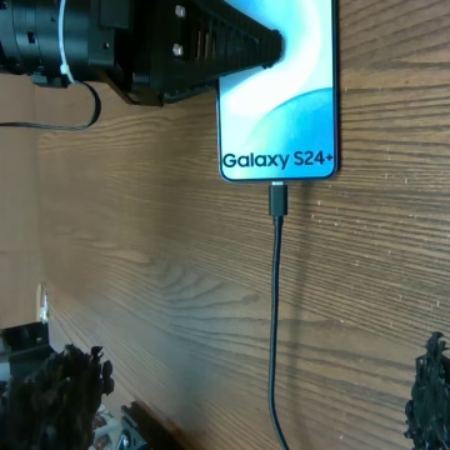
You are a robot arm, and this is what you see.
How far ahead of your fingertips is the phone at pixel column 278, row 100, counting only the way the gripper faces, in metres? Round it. Along where the gripper points, the separation between its tips and the phone at pixel column 278, row 100 is 0.20 m.
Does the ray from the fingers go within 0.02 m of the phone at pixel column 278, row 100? no
